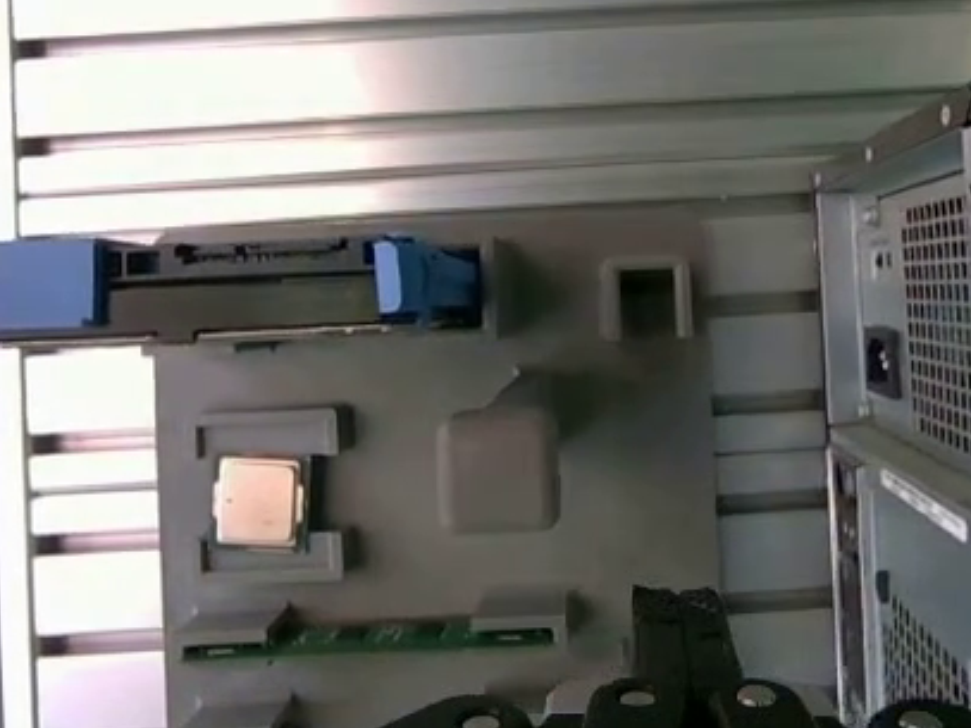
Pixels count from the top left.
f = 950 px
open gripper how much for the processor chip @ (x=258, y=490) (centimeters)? Roughly 3 cm.
